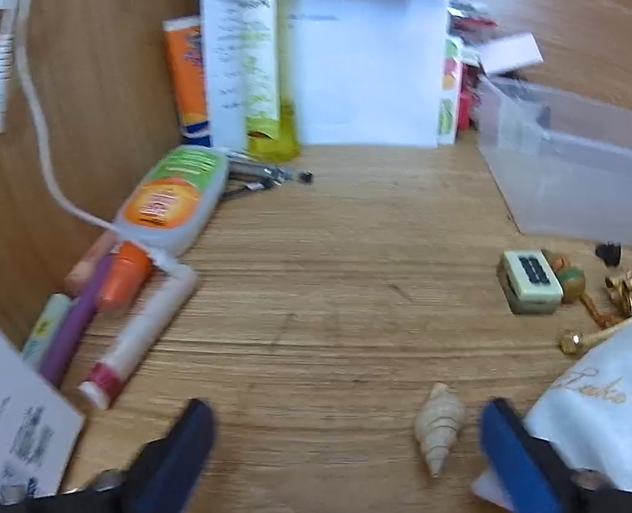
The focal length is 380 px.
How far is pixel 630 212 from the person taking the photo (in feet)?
0.618

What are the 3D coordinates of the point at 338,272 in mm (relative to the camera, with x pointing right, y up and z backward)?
(12, -8, -198)

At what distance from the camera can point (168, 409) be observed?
0.136 metres

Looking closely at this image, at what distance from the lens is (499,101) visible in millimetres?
244

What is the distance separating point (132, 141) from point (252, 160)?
104mm

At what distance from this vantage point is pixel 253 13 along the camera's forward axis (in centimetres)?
24.0

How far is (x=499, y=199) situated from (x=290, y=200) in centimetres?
15.4

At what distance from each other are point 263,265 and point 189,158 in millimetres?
111

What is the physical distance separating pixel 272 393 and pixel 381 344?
0.052m

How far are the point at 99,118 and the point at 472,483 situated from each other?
0.282 m

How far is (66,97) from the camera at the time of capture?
172 millimetres

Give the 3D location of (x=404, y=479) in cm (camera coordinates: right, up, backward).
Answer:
(2.9, -7.6, -10.9)

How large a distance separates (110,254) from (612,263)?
30.8 cm

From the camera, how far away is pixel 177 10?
0.898ft

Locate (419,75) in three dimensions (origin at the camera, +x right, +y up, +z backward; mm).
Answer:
(87, 164, -298)

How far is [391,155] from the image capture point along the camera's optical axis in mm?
319

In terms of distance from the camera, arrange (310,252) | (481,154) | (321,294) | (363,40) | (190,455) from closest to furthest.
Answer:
(190,455), (321,294), (310,252), (363,40), (481,154)

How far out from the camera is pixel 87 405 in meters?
0.137

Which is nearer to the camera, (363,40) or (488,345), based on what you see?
(488,345)

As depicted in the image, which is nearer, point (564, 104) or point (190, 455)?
point (190, 455)

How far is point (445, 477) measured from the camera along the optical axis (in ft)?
0.354

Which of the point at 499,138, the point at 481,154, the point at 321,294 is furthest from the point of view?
the point at 481,154
